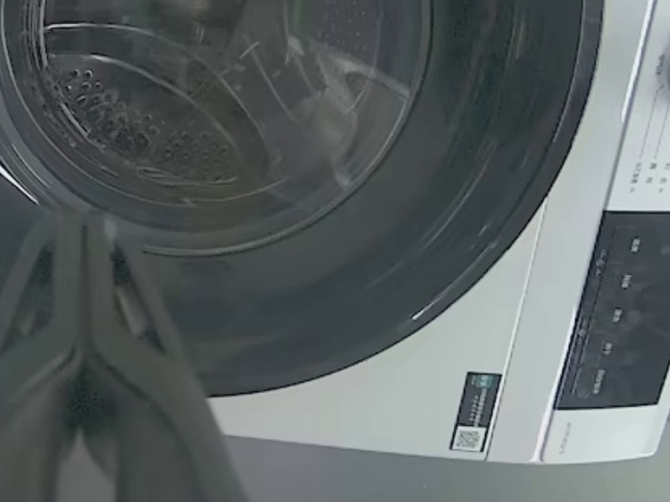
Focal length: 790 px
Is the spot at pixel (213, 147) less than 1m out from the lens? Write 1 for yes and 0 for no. 1
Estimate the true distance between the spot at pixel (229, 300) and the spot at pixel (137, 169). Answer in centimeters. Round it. 11cm.
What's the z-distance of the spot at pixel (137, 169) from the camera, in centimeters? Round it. 54cm.
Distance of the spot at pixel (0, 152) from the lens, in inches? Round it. 20in.
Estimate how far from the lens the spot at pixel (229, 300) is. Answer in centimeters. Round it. 54cm.
